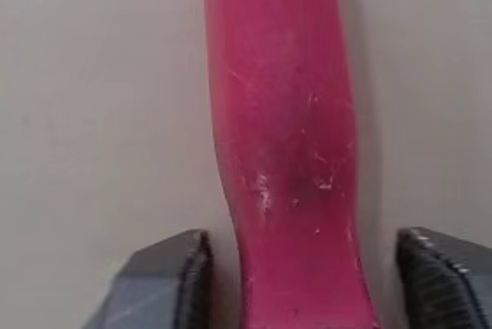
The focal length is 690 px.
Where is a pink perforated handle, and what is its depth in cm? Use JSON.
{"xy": [283, 115], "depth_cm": 9.4}
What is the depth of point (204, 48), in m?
0.111
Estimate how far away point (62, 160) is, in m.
0.104
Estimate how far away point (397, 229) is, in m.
0.100
